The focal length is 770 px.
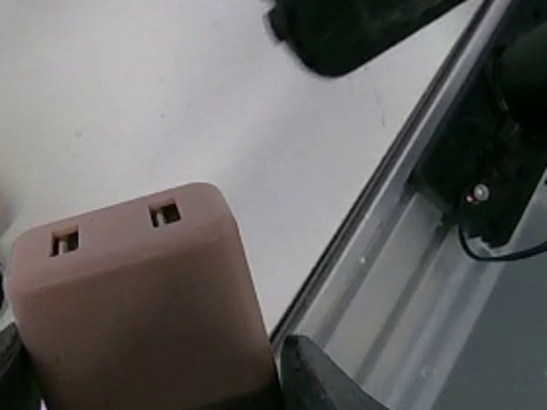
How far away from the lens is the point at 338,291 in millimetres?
411

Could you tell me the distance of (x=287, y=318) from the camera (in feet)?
1.30

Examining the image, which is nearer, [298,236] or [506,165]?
[298,236]

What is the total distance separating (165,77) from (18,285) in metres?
0.29

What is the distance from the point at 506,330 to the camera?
452 millimetres

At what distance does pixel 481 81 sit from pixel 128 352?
15.19 inches

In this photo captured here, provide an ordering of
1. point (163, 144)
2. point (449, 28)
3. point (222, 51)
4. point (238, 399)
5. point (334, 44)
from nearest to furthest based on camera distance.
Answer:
point (334, 44)
point (238, 399)
point (163, 144)
point (222, 51)
point (449, 28)

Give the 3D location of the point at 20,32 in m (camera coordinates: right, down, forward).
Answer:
(-0.123, -0.084, 0.369)

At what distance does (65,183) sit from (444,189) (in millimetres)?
210

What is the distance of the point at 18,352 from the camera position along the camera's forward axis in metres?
0.12

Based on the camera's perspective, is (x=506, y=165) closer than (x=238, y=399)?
No

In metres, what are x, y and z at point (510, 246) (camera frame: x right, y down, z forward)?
(0.139, 0.025, 0.466)

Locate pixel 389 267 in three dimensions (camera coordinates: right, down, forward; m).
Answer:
(0.063, 0.035, 0.429)

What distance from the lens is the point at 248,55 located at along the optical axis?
0.42m

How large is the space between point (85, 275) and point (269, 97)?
309 millimetres

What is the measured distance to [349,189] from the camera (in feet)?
1.41

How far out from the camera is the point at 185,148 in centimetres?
39.2

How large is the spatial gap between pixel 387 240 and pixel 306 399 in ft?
1.08

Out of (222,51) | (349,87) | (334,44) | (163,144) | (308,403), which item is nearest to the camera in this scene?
(334,44)

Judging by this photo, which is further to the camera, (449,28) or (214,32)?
(449,28)

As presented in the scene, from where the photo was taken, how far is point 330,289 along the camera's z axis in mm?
410

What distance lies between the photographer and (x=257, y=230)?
15.73 inches

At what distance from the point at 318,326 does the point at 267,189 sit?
0.08 m
